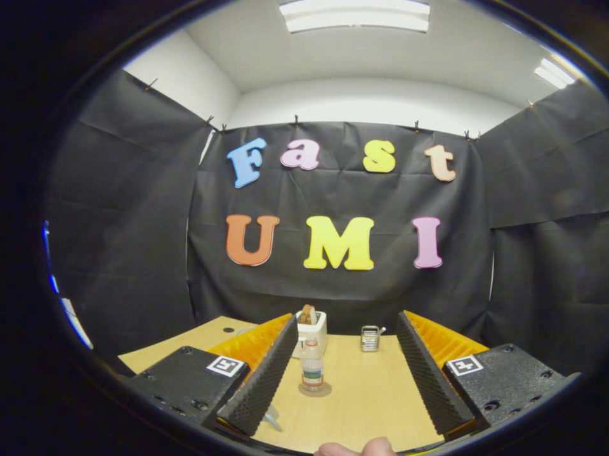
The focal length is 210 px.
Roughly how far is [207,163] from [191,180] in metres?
0.181

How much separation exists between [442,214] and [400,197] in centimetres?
25.5

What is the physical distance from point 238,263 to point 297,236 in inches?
15.08

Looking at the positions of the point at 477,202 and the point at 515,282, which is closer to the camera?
the point at 515,282

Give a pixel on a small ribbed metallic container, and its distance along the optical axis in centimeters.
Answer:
[370,337], 67.9 centimeters

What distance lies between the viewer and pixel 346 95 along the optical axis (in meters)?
1.396

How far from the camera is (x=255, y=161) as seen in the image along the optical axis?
1.279 metres

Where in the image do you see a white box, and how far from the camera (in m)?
[311,329], 0.625 m

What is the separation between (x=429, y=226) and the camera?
0.927 m

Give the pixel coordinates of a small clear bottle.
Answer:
(312, 372)

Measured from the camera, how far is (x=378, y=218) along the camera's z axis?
1.017 m

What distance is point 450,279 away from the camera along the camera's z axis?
84.2 centimetres

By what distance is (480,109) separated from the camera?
1.067 metres

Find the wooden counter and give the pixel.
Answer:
(366, 405)

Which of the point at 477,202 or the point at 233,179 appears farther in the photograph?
the point at 233,179

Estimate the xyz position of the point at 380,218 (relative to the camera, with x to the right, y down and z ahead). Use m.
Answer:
(0.385, -0.057, 1.014)

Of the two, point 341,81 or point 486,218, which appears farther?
point 341,81

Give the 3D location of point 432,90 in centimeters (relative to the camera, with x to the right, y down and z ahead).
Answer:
(107.4, -151.9, 123.5)

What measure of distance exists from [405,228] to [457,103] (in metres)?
1.542

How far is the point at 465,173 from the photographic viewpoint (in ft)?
3.036

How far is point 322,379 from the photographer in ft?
1.412
